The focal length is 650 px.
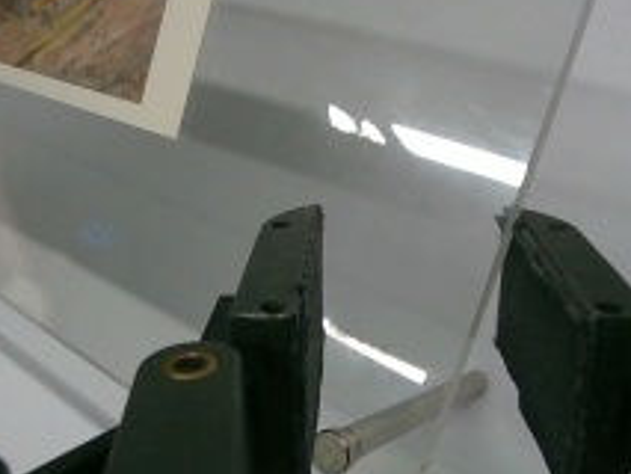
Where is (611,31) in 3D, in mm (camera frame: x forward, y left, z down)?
(231, -111, -77)

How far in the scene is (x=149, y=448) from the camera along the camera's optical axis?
0.193 ft

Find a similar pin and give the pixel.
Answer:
(395,425)

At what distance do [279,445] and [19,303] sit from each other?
16.9 centimetres

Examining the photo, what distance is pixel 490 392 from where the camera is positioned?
6.31 inches

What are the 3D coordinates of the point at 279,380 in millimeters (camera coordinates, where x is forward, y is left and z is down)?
(76, 4, 17)

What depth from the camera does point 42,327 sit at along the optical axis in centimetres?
21.1

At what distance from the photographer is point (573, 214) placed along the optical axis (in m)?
0.19

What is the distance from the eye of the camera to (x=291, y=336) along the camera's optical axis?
0.08 metres

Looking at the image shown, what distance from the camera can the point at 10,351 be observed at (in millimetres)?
207

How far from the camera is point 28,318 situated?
0.21 meters

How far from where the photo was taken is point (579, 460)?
0.07m
